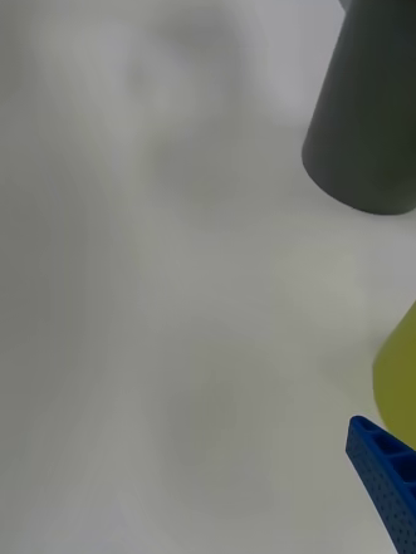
In terms of depth, which comes first from the camera: the gray bin at (391, 76) or the spot at pixel (166, 490)? -> spot at pixel (166, 490)
What's the camera depth reading for the spot at pixel (255, 195)? Use mm. -> 568
Taking depth into account, what's the distance between the spot at pixel (258, 361) and the gray bin at (391, 76)? Use mm. -> 284
Estimate the distance that separates the spot at pixel (166, 490) and the spot at pixel (194, 318). Use mm. -> 153
Between the spot at pixel (258, 361) and the spot at pixel (236, 201), what's closest to the camera? -> spot at pixel (258, 361)
What's the distance to the spot at pixel (298, 358) from the camera position? Use mm. -> 443
The spot at pixel (194, 318) — depth? Use mm. -> 445
How far from the camera would you say the spot at pixel (233, 429) is? Use mm. -> 388
